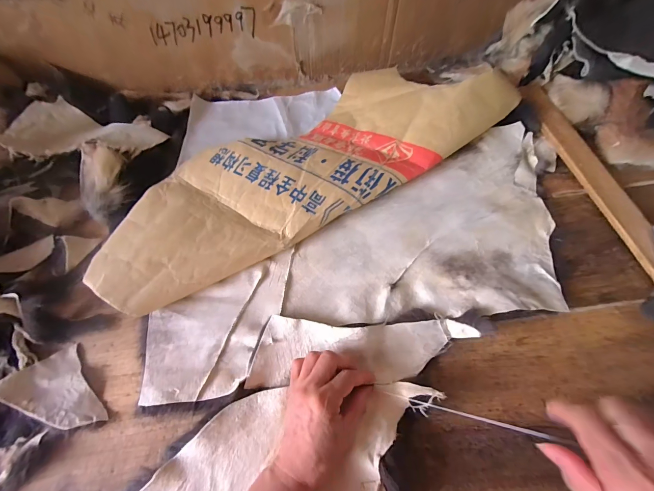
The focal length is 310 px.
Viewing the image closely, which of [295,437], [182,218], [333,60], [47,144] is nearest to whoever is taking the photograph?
[295,437]

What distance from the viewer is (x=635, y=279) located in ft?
1.373

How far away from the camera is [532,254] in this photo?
428 mm

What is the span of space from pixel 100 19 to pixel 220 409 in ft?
1.936

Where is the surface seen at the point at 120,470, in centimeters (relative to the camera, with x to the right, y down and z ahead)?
(-22.9, 25.0, 34.0)

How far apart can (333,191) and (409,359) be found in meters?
0.246

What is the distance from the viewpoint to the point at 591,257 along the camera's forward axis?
0.440m

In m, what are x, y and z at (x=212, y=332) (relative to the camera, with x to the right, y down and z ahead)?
(-0.148, 0.112, 0.395)

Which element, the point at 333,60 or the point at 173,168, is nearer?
the point at 173,168

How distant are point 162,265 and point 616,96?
72.6 centimetres

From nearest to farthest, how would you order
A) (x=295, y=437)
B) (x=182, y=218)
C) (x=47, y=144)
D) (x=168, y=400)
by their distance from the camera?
1. (x=295, y=437)
2. (x=168, y=400)
3. (x=182, y=218)
4. (x=47, y=144)

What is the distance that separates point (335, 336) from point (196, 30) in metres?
0.535

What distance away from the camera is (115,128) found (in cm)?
51.5

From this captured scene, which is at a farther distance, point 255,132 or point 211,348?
point 255,132

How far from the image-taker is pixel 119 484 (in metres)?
0.335

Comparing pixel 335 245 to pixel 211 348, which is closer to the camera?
pixel 211 348

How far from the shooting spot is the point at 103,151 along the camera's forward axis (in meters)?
0.464

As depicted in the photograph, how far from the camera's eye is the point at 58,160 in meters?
0.491

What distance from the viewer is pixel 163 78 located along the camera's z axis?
558 millimetres

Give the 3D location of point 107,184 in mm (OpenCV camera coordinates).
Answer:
(-327, -91, 455)

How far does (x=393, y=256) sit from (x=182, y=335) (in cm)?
30.1

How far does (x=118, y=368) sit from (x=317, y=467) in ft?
0.902

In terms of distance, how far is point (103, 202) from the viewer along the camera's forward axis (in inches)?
17.97
